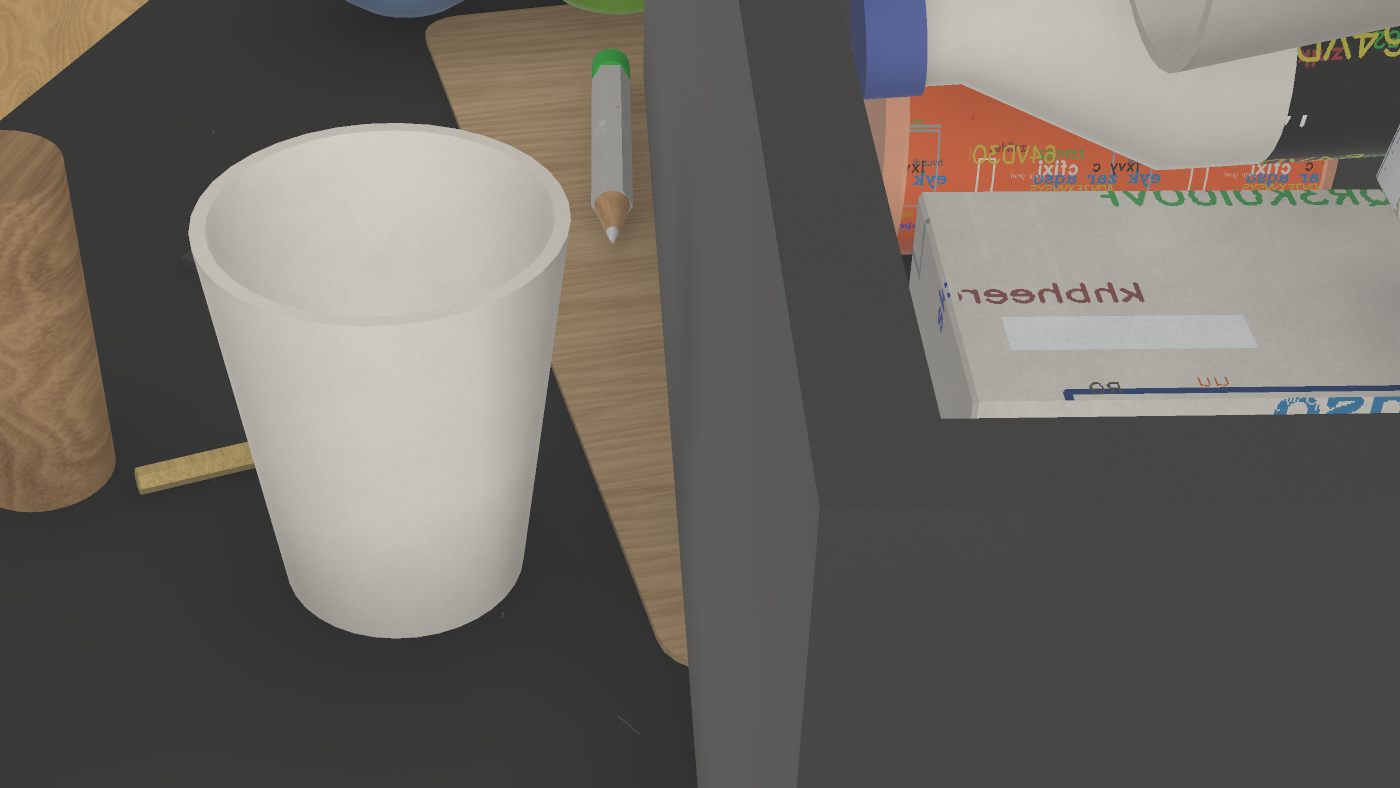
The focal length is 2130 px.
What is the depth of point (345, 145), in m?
0.428
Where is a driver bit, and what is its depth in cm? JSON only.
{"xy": [193, 468], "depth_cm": 46.9}
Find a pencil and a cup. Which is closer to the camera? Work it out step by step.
Pencil: pixel (611, 140), depth ≈ 57.3 cm
Cup: pixel (397, 400), depth ≈ 38.7 cm
Comparison: 38.7 < 57.3
Closer: cup
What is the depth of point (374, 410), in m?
0.389
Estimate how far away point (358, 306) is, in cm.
44.6
